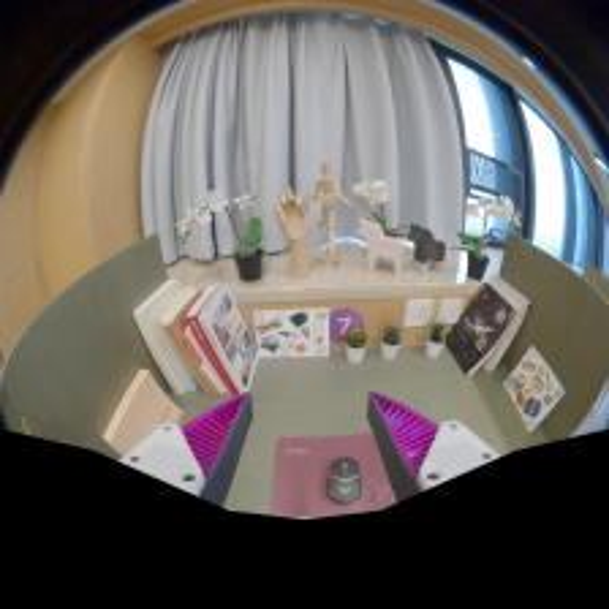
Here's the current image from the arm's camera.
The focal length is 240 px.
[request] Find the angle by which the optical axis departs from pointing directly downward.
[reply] 61 deg.
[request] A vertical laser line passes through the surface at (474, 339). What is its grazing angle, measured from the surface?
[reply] 27 deg.
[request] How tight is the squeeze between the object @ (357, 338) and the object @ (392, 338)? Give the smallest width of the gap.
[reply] 4.6 cm.
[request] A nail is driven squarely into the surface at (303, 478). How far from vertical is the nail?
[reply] 0 deg.
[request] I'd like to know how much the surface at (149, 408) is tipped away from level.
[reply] 77 deg.
